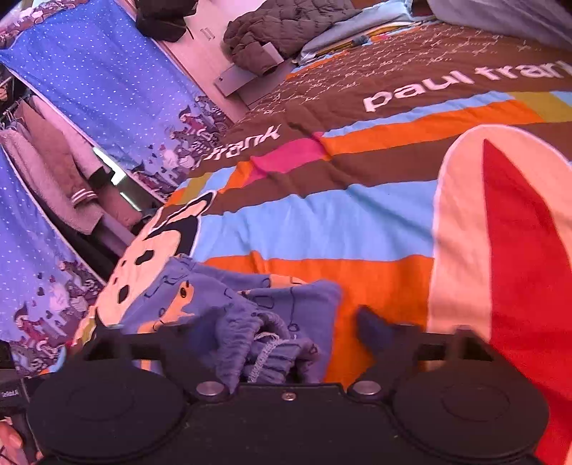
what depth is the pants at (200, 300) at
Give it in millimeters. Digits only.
183
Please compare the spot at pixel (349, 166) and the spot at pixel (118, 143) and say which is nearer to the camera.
spot at pixel (349, 166)
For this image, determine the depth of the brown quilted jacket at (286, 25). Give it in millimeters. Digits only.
976
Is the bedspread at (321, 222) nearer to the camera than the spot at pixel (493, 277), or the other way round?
spot at pixel (493, 277)
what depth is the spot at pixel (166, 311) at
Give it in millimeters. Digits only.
200
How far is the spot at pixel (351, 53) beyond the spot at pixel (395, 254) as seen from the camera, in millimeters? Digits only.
636
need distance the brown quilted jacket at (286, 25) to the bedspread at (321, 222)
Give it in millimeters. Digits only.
1297
